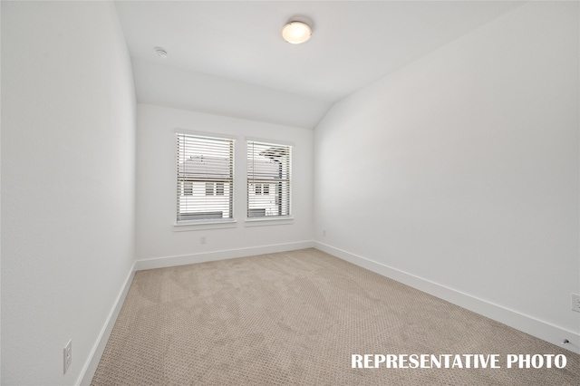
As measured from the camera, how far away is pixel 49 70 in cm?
95

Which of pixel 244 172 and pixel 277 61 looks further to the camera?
pixel 244 172

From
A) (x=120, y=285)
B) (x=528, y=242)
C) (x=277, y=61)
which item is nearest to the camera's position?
(x=528, y=242)

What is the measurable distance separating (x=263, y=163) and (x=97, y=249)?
115 inches

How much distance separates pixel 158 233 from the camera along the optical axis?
11.0 feet

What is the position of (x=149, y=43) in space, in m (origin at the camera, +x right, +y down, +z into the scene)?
(-1.49, -1.59, 2.43)

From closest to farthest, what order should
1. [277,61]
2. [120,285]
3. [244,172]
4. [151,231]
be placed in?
[120,285] < [277,61] < [151,231] < [244,172]

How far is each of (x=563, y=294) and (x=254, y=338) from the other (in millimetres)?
2364

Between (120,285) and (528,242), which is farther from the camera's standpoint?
(120,285)

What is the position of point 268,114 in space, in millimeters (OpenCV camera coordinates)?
(-367, -1351, 3936)

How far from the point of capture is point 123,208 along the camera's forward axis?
2.38 meters

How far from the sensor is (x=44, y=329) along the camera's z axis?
2.99 feet

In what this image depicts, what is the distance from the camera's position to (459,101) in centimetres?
231

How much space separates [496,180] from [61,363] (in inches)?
126

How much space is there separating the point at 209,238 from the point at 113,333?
1.92 m

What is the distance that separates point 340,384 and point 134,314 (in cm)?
186

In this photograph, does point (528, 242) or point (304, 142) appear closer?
point (528, 242)

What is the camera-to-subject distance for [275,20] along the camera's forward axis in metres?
2.10

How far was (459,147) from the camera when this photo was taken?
7.64 ft

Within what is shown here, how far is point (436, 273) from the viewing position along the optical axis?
2.52 m

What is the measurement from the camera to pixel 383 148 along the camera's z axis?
313cm

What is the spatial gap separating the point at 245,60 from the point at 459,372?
3.43 meters

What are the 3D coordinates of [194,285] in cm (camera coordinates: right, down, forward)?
(-114, 111, 272)
